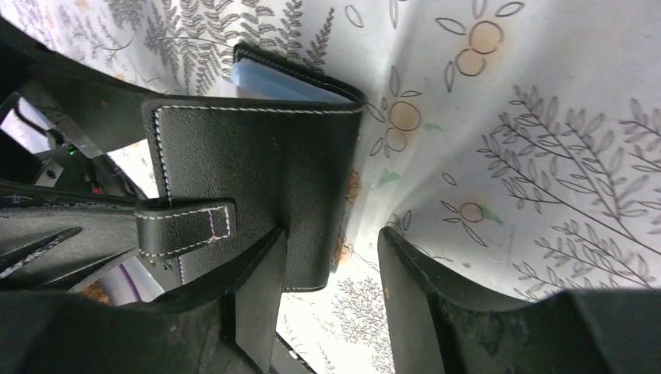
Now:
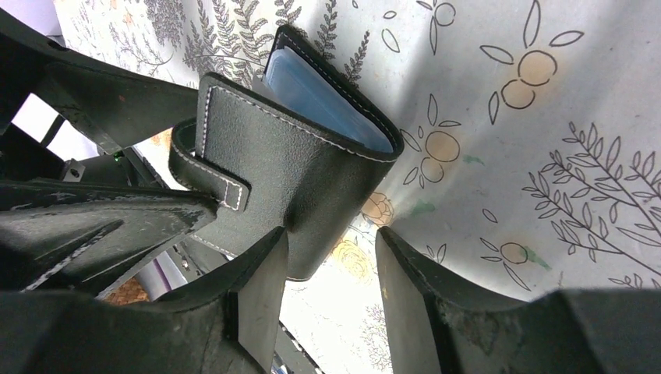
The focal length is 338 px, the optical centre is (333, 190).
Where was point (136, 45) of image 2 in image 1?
[91, 30]
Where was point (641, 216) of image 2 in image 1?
[576, 167]
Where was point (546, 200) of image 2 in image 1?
[498, 160]
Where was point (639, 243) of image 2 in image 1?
[575, 192]
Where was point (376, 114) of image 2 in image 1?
[342, 88]
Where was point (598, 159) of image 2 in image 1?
[539, 118]
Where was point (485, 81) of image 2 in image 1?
[441, 51]
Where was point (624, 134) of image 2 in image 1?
[560, 94]
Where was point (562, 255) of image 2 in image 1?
[512, 209]
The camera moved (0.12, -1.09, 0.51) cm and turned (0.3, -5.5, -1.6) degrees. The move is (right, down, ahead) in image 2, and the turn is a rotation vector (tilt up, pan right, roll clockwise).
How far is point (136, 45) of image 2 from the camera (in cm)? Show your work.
In image 1: (91, 30)
Lens distortion: small
With the camera's turn undone = (91, 30) rotated by (-0.3, 5.5, 1.6) degrees = (142, 36)
Disparity in y = 36 - 45 = -9 px, too small to triangulate
Depth by eye: about 27.5 cm
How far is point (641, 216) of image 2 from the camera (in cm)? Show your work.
In image 1: (576, 167)
Lens distortion: small
With the camera's turn undone = (576, 167) rotated by (-0.3, 5.5, 1.6) degrees = (630, 175)
Disparity in y = 175 - 216 = -41 px
Pixels from centre = 175 - 190 = -15 px
Depth = (focal length * move down - pixels from centre * move ahead) / disparity = (338 * (-1.09) - (-15) * 0.51) / (-41) = (-368.42 - (-7.65)) / (-41) = -360.77 / (-41) = 8.8 cm
